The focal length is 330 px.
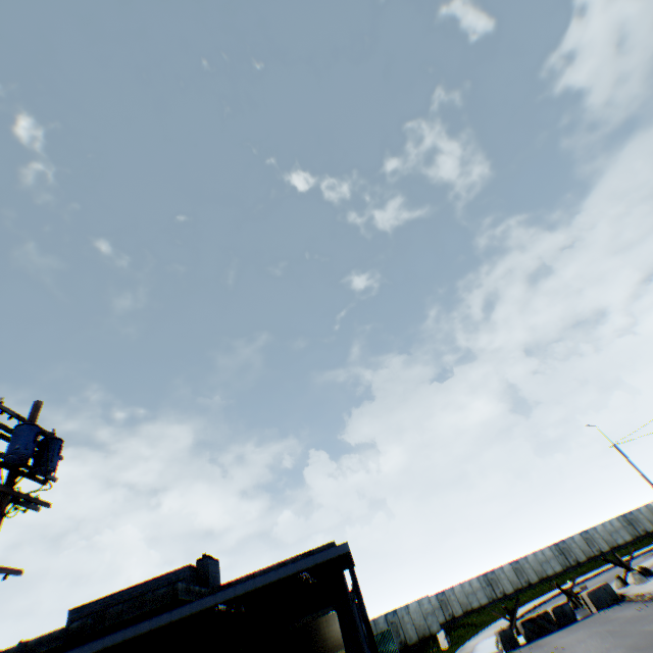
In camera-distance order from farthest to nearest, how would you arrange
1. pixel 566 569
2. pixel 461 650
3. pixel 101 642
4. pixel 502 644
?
pixel 566 569 → pixel 461 650 → pixel 502 644 → pixel 101 642

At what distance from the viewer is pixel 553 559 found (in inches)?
1732

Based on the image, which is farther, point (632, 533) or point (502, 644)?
point (632, 533)

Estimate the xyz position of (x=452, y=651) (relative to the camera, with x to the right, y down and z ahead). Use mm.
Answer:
(8871, 22877, 22984)

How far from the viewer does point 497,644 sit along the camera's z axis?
19.9m

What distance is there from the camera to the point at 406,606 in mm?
33281

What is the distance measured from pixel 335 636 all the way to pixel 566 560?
39148mm

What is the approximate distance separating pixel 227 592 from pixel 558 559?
50048 mm

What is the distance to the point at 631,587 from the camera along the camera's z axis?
1866cm

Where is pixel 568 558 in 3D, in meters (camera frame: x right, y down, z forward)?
(32.59, 31.21, 43.91)

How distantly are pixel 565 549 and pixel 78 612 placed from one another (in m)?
55.4

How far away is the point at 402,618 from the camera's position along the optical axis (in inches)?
1287

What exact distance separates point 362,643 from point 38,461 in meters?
19.7

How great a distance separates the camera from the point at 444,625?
134 ft

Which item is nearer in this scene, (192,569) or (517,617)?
(192,569)

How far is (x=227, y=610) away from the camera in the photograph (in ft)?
58.4

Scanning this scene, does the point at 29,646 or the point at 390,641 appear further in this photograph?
the point at 390,641

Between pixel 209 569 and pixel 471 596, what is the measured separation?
130 feet

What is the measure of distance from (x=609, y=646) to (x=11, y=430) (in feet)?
67.0

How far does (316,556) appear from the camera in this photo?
1531 centimetres

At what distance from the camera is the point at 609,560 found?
20.2 m

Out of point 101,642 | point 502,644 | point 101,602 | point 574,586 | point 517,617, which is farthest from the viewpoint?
point 574,586

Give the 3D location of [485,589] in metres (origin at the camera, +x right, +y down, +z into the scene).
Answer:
(20.80, 34.45, 42.81)
